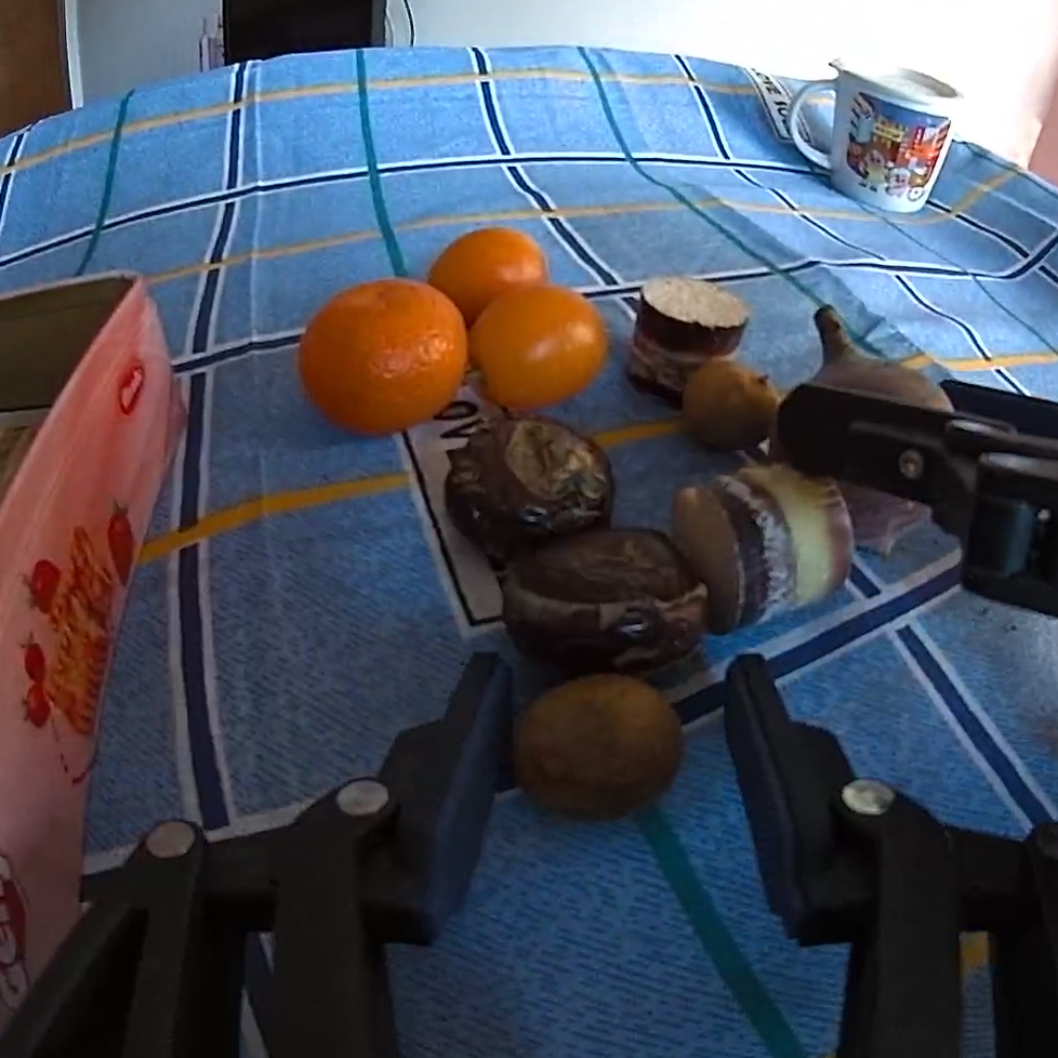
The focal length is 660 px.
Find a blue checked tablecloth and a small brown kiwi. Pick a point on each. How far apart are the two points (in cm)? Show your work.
Blue checked tablecloth: pixel (314, 177), depth ≈ 29.2 cm
Small brown kiwi: pixel (600, 745), depth ≈ 10.1 cm
Difference in the image plane ≈ 26.3 cm
Depth difference = 29.2 - 10.1 = 19.1 cm
Total distance = sqrt(difference in the image plane^2 + depth difference^2) = sqrt(26.3^2 + 19.1^2) = 32.5 cm
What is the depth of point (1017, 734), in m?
0.131
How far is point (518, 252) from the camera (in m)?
0.204
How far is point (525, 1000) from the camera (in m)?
0.084
